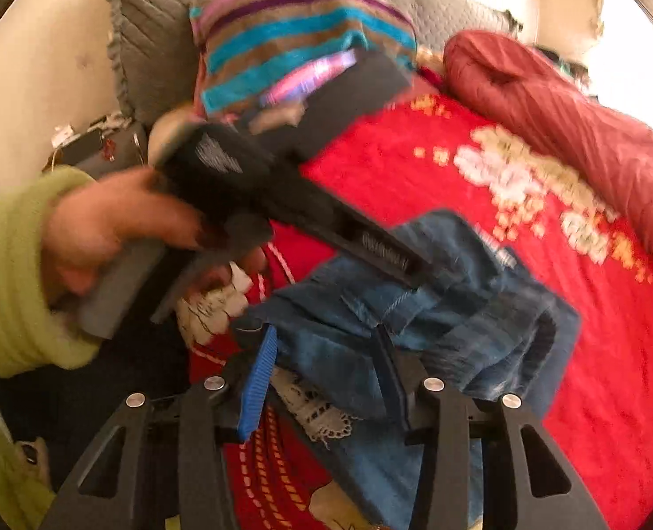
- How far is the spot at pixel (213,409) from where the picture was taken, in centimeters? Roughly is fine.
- Estimated at 6 cm.
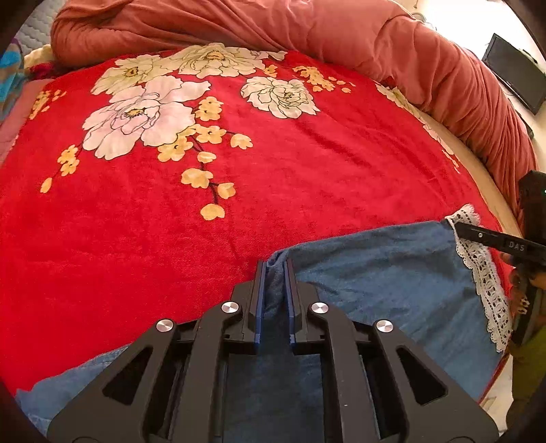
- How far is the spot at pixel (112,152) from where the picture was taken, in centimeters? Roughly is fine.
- Estimated at 15 cm.
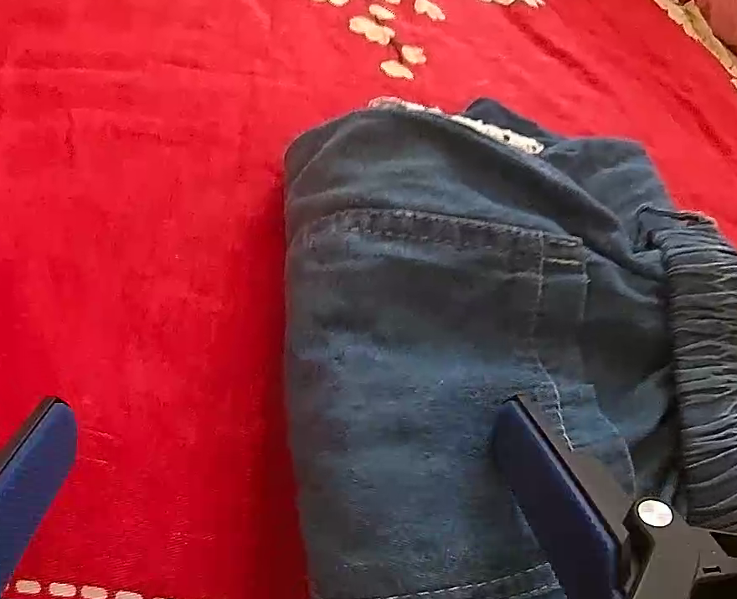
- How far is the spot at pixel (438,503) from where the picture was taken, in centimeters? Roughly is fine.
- Estimated at 10 cm.
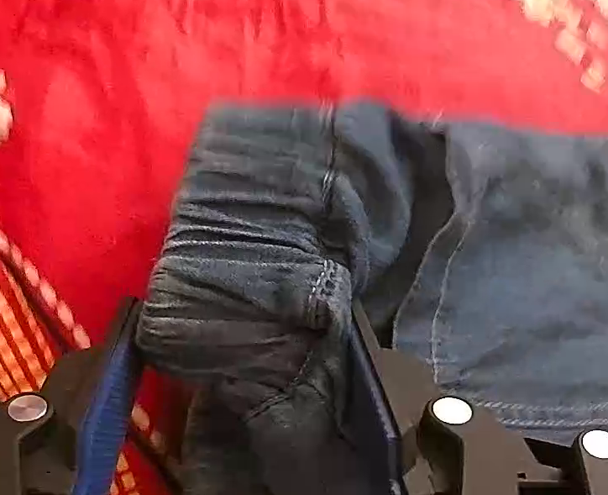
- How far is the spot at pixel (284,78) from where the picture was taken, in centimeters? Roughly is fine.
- Estimated at 23 cm.
